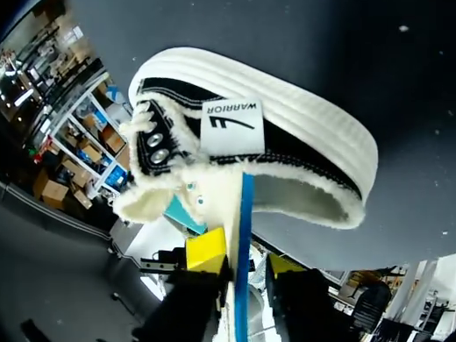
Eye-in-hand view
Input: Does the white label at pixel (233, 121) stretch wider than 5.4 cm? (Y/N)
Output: N
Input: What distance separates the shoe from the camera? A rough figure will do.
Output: 9 cm
